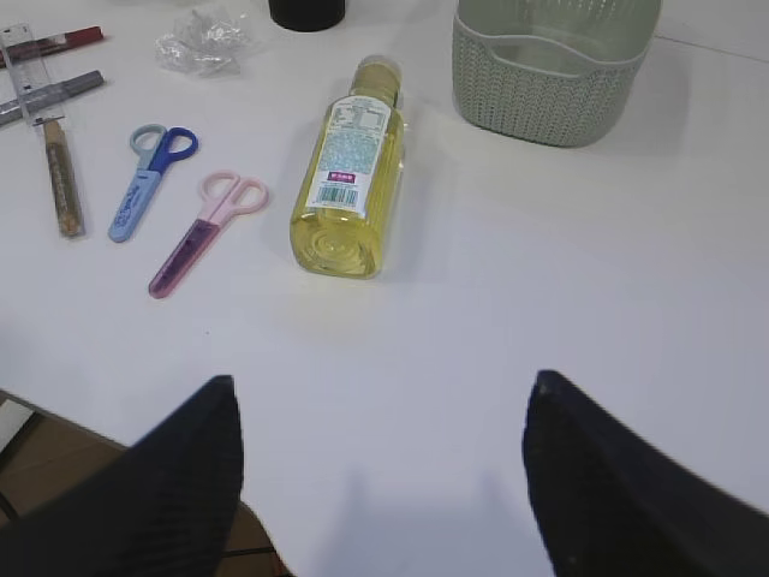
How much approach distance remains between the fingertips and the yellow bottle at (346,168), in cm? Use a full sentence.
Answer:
Ignoring sideways offset, the yellow bottle at (346,168) is ahead of the fingertips along the gripper's pointing direction by 28.6 centimetres.
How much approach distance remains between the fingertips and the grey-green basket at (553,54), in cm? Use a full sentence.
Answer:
Ignoring sideways offset, the grey-green basket at (553,54) is ahead of the fingertips along the gripper's pointing direction by 35.1 centimetres.
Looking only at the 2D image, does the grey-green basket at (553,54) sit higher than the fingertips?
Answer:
Yes.
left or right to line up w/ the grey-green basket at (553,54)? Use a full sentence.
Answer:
Relative to the end effector, the grey-green basket at (553,54) falls on the right.
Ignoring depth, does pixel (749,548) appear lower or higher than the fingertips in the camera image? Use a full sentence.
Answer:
Pixel (749,548) is lower in the camera image.
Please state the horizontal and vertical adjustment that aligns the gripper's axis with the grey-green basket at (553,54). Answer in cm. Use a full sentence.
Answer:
Move the gripper 13.1 centimetres to the right and 3.5 centimetres up.
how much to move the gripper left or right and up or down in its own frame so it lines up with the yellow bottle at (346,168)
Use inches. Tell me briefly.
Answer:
Go 0.7 inches to the left and 1.2 inches down.
